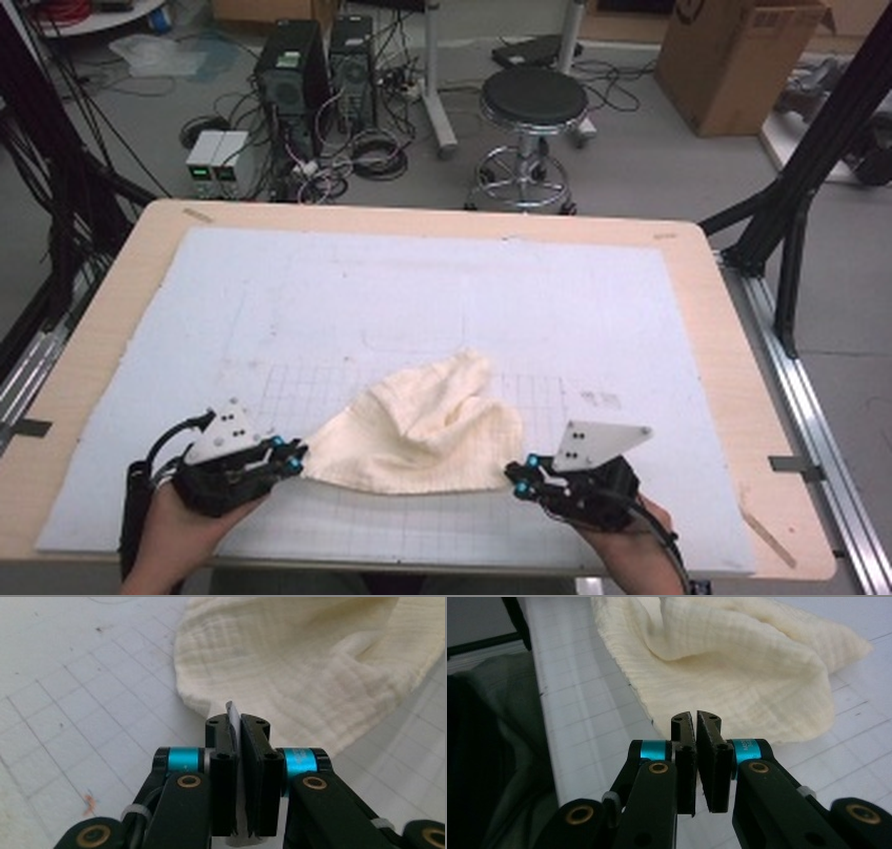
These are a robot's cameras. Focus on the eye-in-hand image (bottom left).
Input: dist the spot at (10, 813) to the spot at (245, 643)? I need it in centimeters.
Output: roughly 16.3 centimeters
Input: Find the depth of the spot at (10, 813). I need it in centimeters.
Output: roughly 12.8 centimeters
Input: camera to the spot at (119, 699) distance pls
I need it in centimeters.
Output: roughly 17.2 centimeters
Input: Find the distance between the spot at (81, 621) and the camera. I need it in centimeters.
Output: roughly 21.2 centimeters
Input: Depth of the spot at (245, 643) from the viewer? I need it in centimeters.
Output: roughly 18.2 centimeters
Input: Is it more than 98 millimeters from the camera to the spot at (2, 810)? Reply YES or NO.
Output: YES
